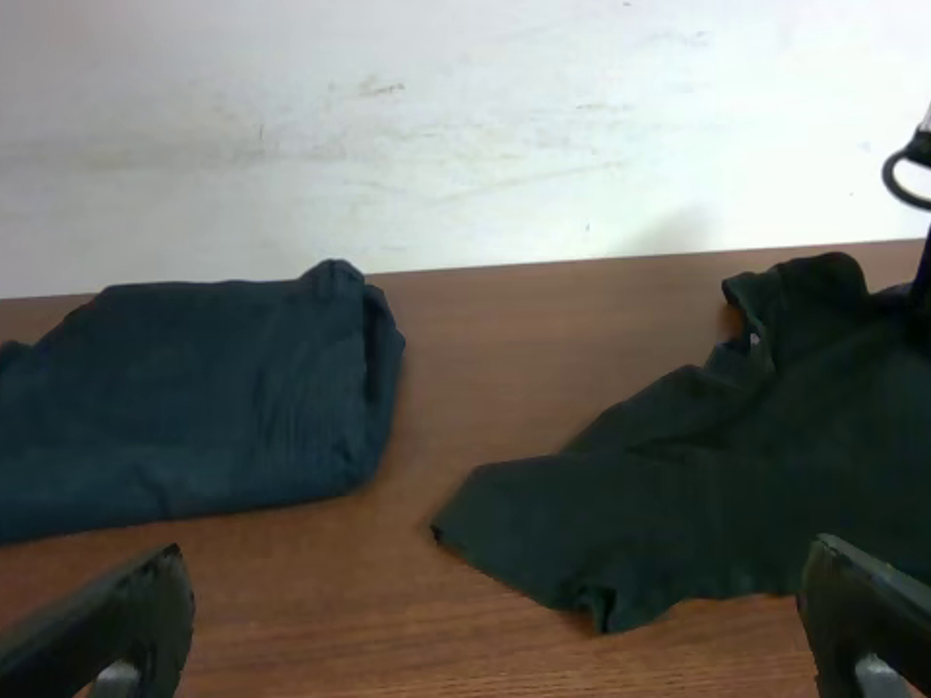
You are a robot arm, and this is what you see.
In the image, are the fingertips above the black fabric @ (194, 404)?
No.
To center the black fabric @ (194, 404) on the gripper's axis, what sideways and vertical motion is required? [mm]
Shift 180 mm to the left and 119 mm down.
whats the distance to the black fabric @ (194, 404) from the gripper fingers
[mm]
Something like 327 mm.
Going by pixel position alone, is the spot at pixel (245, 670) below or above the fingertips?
The spot at pixel (245, 670) appears below the fingertips in the camera image.
